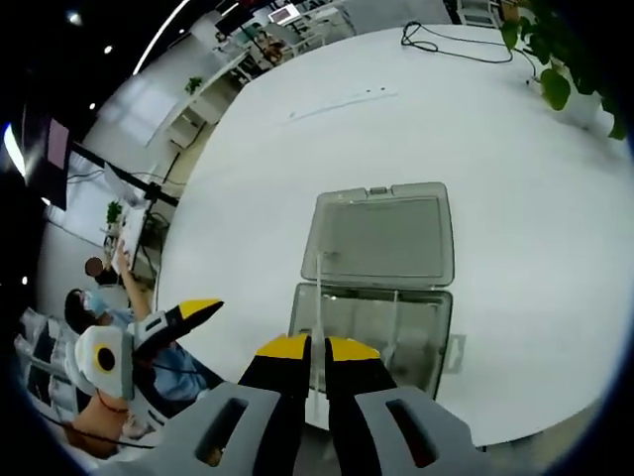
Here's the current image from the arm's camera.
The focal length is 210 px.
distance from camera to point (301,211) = 32.0 centimeters
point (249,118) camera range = 58.6 centimeters
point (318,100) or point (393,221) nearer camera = Point (393,221)
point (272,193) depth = 36.9 centimeters
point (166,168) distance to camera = 361.0 centimeters
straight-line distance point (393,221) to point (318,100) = 38.8 centimeters
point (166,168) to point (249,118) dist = 455.1 centimeters
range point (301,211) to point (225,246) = 18.3 centimeters
